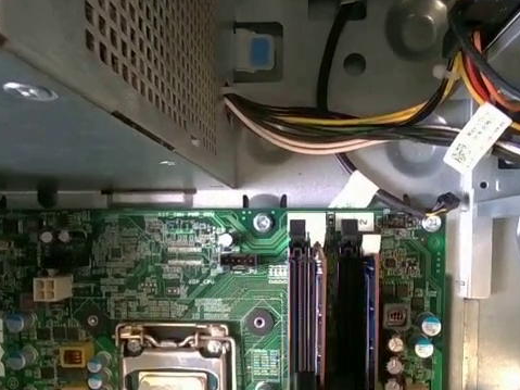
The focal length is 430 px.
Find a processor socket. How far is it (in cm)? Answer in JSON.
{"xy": [178, 365], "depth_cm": 18.6}
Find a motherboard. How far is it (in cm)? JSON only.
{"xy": [101, 331], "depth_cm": 19.1}
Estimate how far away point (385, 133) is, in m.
0.183
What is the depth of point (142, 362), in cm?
18.6
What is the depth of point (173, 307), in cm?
18.9
